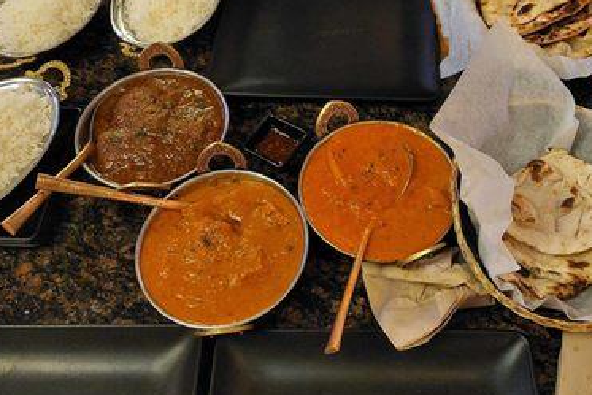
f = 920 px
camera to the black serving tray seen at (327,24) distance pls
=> 99 centimeters.
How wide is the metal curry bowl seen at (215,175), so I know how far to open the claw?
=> 15 centimeters.
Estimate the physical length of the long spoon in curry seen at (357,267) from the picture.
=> 18 centimeters.
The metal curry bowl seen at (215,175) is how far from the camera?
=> 84 centimeters.
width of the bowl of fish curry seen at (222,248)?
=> 15 centimeters.
